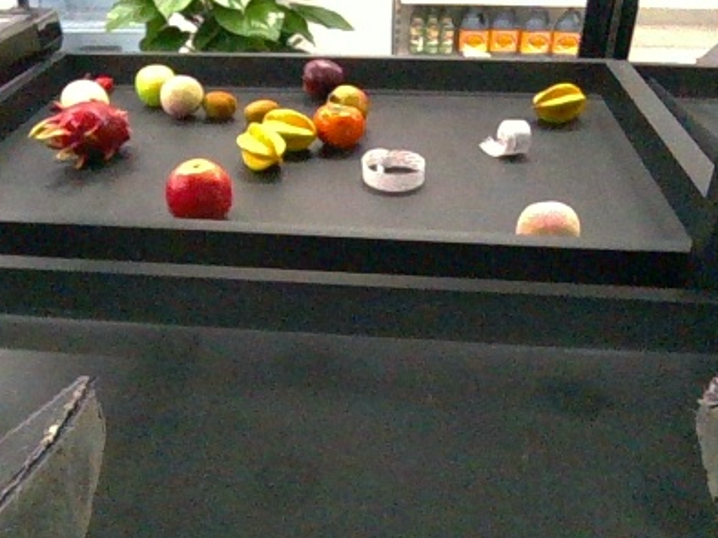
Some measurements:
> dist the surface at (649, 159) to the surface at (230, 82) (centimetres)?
83.5 centimetres.
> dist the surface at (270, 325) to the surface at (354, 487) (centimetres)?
23.6 centimetres.
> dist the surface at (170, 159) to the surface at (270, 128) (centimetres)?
17.3 centimetres.
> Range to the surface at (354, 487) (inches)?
25.3 inches.
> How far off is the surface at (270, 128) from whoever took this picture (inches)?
46.5 inches.
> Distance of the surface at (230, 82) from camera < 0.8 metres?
Nope.
